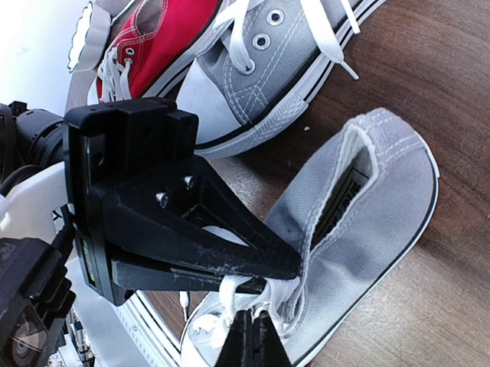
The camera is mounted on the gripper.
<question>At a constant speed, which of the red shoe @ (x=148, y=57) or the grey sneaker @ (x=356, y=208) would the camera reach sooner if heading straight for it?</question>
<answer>the grey sneaker</answer>
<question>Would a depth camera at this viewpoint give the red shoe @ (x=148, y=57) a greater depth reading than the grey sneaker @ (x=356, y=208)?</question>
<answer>yes</answer>
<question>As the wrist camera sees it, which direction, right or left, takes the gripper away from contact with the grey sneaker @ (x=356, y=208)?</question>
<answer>left</answer>
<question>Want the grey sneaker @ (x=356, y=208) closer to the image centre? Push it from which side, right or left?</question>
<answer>right</answer>
